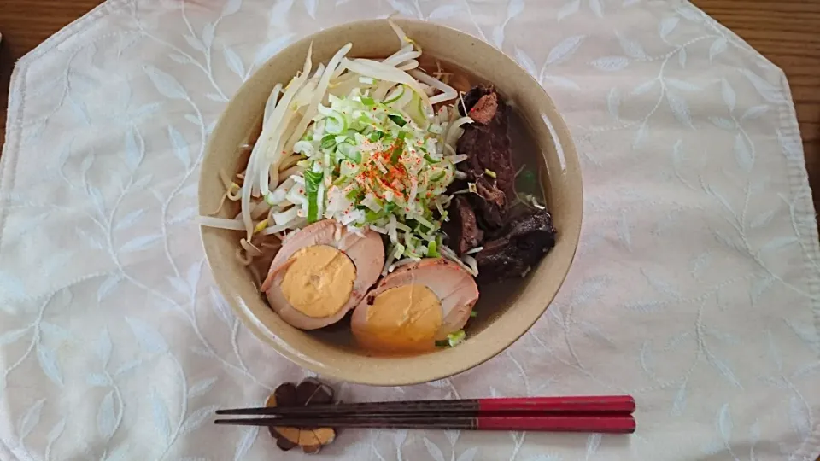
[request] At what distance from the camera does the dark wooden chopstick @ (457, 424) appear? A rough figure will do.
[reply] 480 millimeters.
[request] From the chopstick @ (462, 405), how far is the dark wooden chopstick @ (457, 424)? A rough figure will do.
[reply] 10 millimeters.
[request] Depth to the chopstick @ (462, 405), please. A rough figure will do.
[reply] 480 millimeters.
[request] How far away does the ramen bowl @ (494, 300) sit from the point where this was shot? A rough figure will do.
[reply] 491 millimeters.
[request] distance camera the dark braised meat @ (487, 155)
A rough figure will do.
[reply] 487 millimeters.
